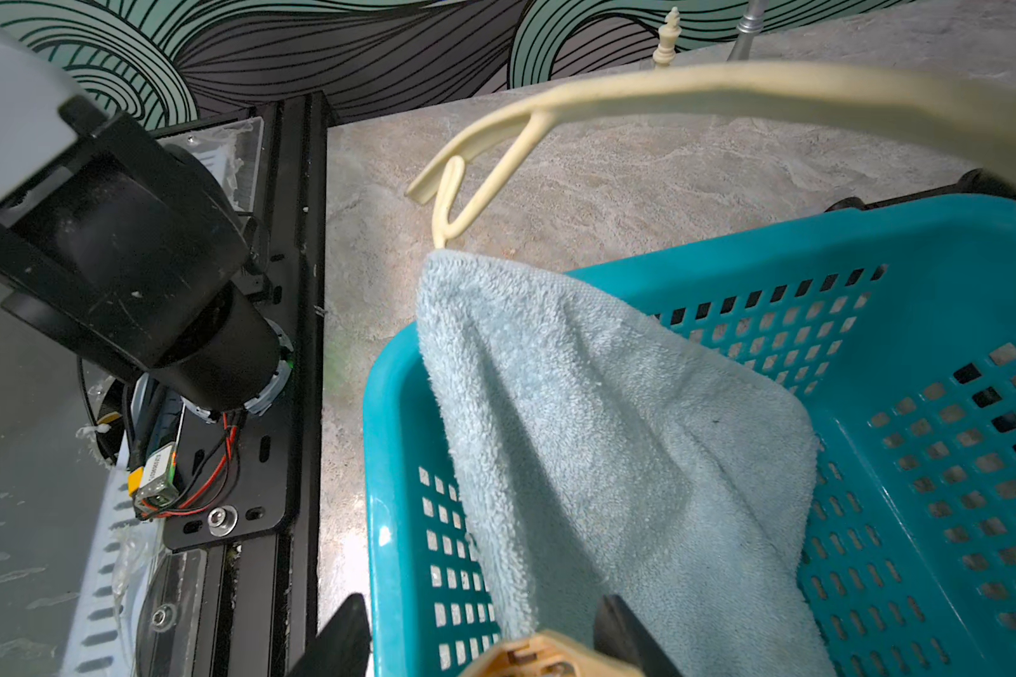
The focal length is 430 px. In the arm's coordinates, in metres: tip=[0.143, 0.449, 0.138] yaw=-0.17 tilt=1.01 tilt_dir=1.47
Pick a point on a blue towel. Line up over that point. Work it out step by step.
Blue towel: pixel (636, 455)
Spot straight below the gripper: (486, 627)
Gap right in the picture ≈ 0.057 m
Gap up in the picture ≈ 0.058 m
Picture right, in the arm's axes = (cos(yaw), sin(yaw)) = (cos(-0.17), sin(-0.17)) = (0.986, -0.169)
Picture up, in the arm's axes = (-sin(yaw), cos(yaw)) = (0.169, 0.986)
Move = gap right × picture right + gap up × picture up = 0.057 × (0.986, -0.169) + 0.058 × (0.169, 0.986) = (0.066, 0.048) m
Target = tip + move = (0.143, 0.449) + (0.066, 0.048) = (0.209, 0.497) m
Distance to move = √(0.066² + 0.048²) = 0.082 m
Lined up before moving (within 0.02 m)? 0.082 ≥ 0.02, so no
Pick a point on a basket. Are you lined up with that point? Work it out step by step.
Basket: pixel (902, 310)
Spot straight below the gripper: (486, 627)
Gap right in the picture ≈ 0.187 m
Gap up in the picture ≈ 0.121 m
Picture right, in the arm's axes = (cos(yaw), sin(yaw)) = (cos(-0.17), sin(-0.17)) = (0.986, -0.169)
Picture up, in the arm's axes = (-sin(yaw), cos(yaw)) = (0.169, 0.986)
Move = gap right × picture right + gap up × picture up = 0.187 × (0.986, -0.169) + 0.121 × (0.169, 0.986) = (0.205, 0.088) m
Target = tip + move = (0.143, 0.449) + (0.205, 0.088) = (0.348, 0.537) m
Distance to move = √(0.205² + 0.088²) = 0.223 m
Lined up (within 0.02 m)? 0.223 ≥ 0.02, so no
